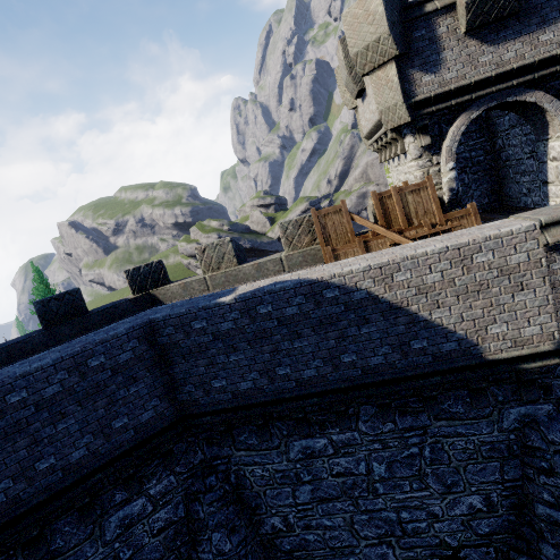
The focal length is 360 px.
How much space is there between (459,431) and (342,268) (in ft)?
15.6

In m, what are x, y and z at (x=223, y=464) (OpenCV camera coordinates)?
(-1.51, 4.84, 9.70)

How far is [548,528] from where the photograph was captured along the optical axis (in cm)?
849

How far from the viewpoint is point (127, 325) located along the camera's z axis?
8117 mm

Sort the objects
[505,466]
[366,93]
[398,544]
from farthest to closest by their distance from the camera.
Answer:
[366,93] > [398,544] > [505,466]

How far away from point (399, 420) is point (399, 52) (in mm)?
9566

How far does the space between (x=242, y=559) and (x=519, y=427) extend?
739 cm

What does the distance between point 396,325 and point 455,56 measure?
7.90m

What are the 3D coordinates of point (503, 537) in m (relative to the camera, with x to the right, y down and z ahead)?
(5.32, 6.15, 9.30)

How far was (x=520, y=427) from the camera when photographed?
8588 mm

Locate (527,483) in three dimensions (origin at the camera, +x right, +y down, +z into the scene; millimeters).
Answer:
(5511, 4535, 8697)

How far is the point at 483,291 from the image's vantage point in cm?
745

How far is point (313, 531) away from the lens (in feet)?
32.4

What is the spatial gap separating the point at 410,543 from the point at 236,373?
6291 millimetres

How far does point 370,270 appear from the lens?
759 cm

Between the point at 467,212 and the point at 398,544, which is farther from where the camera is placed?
the point at 467,212

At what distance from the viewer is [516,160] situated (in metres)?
13.4

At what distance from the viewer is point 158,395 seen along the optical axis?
8512 millimetres

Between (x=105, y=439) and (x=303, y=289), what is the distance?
5402mm

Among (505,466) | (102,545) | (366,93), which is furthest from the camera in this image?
(366,93)

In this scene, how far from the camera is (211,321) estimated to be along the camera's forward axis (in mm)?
8230

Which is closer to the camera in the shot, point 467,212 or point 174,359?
point 174,359

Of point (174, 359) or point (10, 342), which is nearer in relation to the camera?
point (174, 359)
